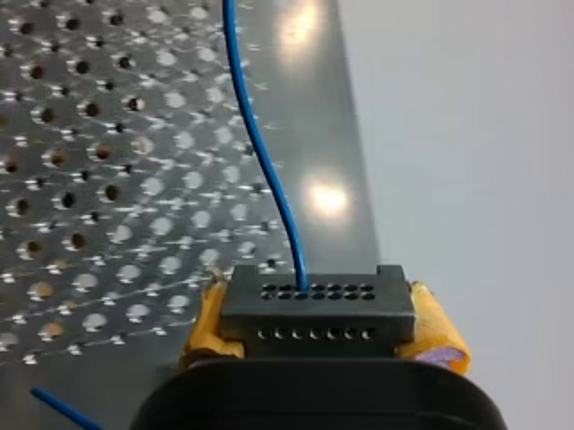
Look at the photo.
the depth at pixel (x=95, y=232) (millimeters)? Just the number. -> 263
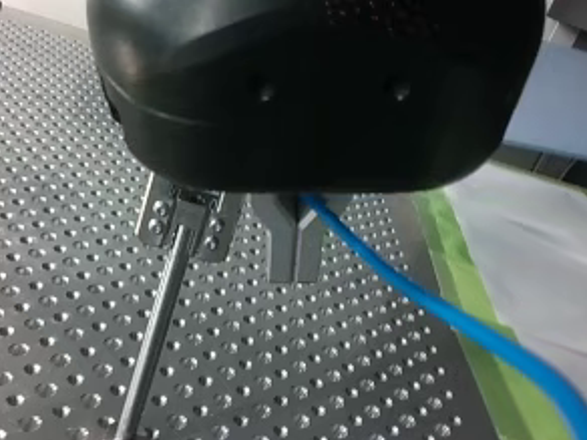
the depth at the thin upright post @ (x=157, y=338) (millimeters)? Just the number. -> 224
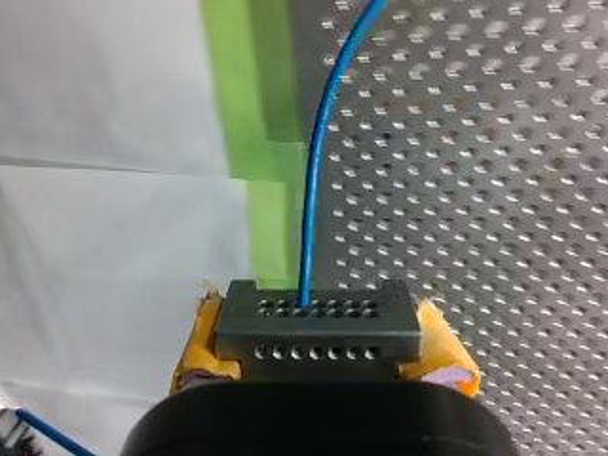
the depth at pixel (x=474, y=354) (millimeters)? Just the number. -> 427
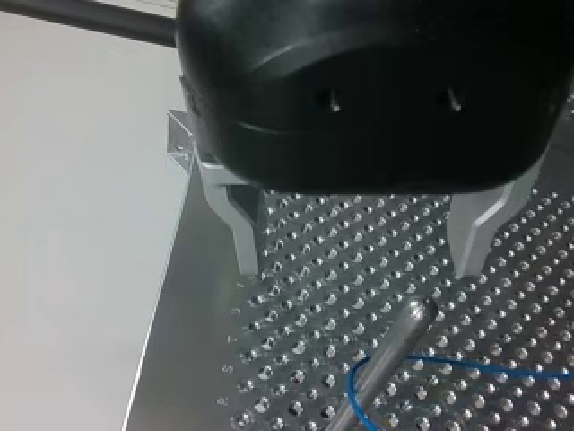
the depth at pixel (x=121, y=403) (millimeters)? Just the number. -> 311
